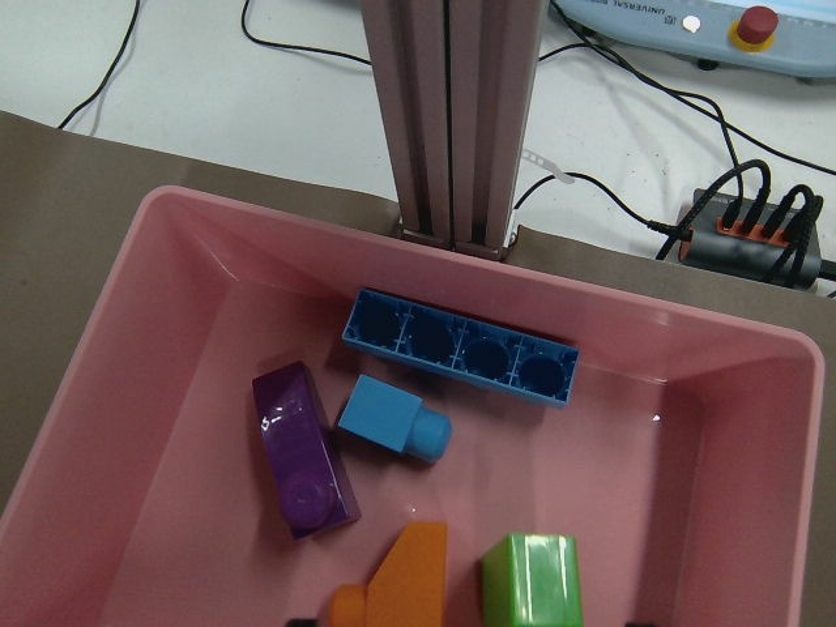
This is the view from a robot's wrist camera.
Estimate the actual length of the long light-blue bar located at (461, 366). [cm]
At full length, the long light-blue bar located at (461, 366) measures close to 12.8 cm.
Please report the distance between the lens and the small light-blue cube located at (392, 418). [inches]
The small light-blue cube located at (392, 418) appears at a camera distance of 12.8 in.
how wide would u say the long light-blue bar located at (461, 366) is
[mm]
A gripper closing on the long light-blue bar located at (461, 366) needs an opening of about 34 mm.
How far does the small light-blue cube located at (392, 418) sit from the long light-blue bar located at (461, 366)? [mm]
Measured point to point, the long light-blue bar located at (461, 366) and the small light-blue cube located at (392, 418) are 48 mm apart.
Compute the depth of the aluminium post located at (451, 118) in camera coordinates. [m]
The distance from the camera to the aluminium post located at (451, 118) is 0.252 m.
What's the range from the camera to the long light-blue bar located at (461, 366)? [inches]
The long light-blue bar located at (461, 366) has a depth from the camera of 13.2 in.
